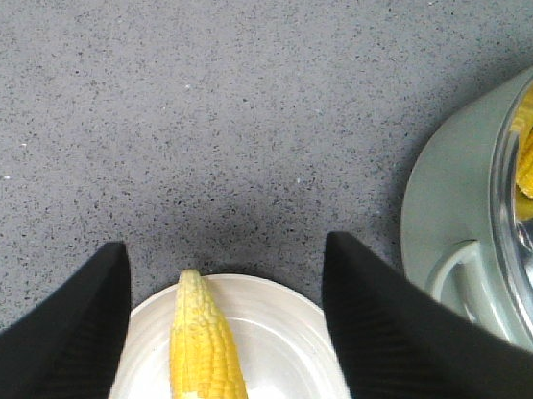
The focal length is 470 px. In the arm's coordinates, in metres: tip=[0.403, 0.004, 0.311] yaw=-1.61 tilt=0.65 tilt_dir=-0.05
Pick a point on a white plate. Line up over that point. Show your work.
White plate: at (287, 355)
Where the gripper would land: (212, 275)
Offset right in the image ≈ 0.052 m
Offset up in the image ≈ -0.052 m
Image right, in the arm's axes = (cos(yaw), sin(yaw)) = (cos(-1.61), sin(-1.61)) = (-0.039, -0.999)
Image up, in the arm's axes = (-sin(yaw), cos(yaw)) = (0.999, -0.039)
Move = offset right × image right + offset up × image up = 0.052 × (-0.039, -0.999) + (-0.052) × (0.999, -0.039) = (-0.054, -0.050) m
New position = tip + move = (0.403, 0.004) + (-0.054, -0.050) = (0.349, -0.046) m
Length of the move = √((-0.054)² + (-0.050)²) = 0.074 m
Lined up already (within 0.02 m)? 0.074 ≥ 0.02, so no
